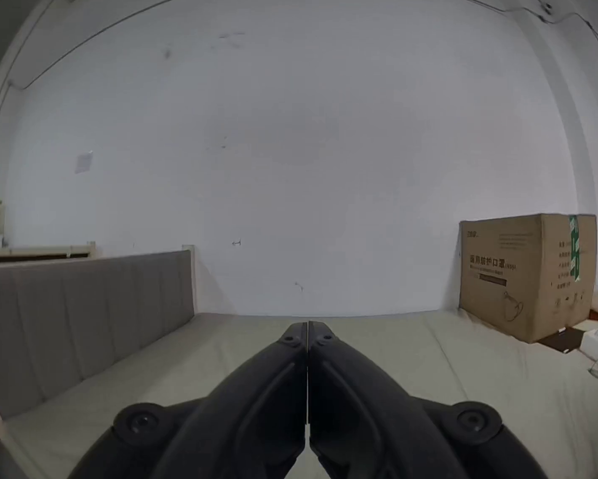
Q: Depth of the point at <508, 135> from the viewer in meters? No need to be exact. Reply in plain English.
A: From the lens, the point at <508, 135> is about 1.1 m away.
Q: How far back from the lens is the point at <369, 217> in meters? No need to be exact. Reply in plain English.
A: The distance between the lens and the point at <369, 217> is 1.2 m.
Q: Depth estimate for the point at <241, 57>, please. (in meters) No need to be exact. Reply in plain English.
A: Seen from the camera, the point at <241, 57> lies at a depth of 1.2 m.
Q: depth from camera for the point at <201, 128>
(in meters) No need to be exact. Reply in plain English.
A: Along the camera's viewing axis, the point at <201, 128> is 1.3 m out.
Q: Estimate depth: the point at <238, 193>. (in meters) No need to be exact. Reply in plain English.
A: The scene depth at the point at <238, 193> is 1.3 m.
